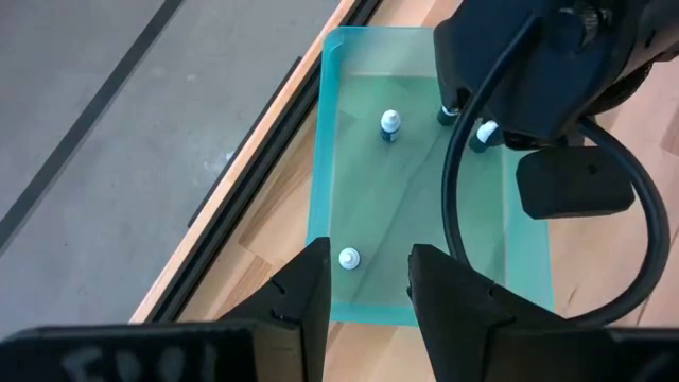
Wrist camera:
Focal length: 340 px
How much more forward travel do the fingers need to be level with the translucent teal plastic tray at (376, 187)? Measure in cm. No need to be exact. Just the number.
23
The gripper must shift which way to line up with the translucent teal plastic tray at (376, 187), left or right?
right
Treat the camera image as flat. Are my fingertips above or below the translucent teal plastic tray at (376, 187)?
below
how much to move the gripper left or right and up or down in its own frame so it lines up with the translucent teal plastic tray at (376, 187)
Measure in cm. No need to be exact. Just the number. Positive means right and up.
[2, -6]
